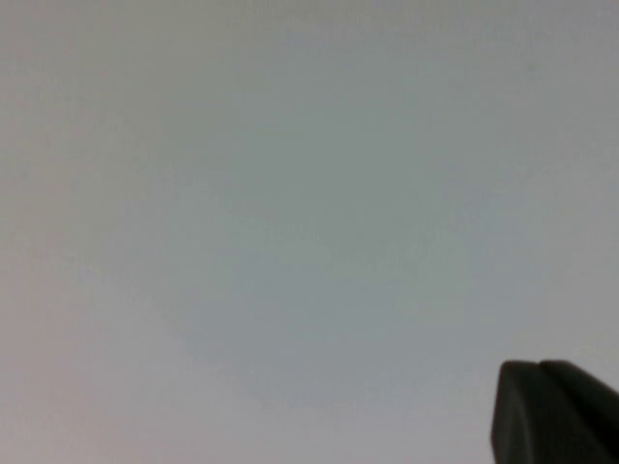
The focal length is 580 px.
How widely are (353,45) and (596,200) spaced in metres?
0.20

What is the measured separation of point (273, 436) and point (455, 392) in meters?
0.15

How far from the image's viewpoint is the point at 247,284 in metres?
0.44

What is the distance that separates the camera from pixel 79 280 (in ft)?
1.49

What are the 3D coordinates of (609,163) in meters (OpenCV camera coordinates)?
(0.213, -0.052, 0.408)

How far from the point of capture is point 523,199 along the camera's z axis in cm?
41.7

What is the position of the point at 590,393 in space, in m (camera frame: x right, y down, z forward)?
(0.047, 0.026, 0.097)

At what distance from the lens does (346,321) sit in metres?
0.45

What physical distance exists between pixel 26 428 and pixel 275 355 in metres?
0.22

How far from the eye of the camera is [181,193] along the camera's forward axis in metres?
0.43

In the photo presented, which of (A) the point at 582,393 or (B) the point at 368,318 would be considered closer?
(A) the point at 582,393

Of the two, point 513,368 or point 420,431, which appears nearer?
point 513,368

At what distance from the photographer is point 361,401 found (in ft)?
1.50

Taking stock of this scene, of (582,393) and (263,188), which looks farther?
(263,188)

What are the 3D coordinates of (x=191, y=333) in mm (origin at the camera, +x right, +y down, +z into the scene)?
(-86, 75, 457)

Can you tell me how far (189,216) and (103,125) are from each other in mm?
89

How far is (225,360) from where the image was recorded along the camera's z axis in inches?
18.08

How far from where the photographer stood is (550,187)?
414 mm

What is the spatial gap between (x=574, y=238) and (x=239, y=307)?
0.25 meters

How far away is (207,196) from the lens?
0.43 m

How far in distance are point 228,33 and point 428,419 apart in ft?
1.06
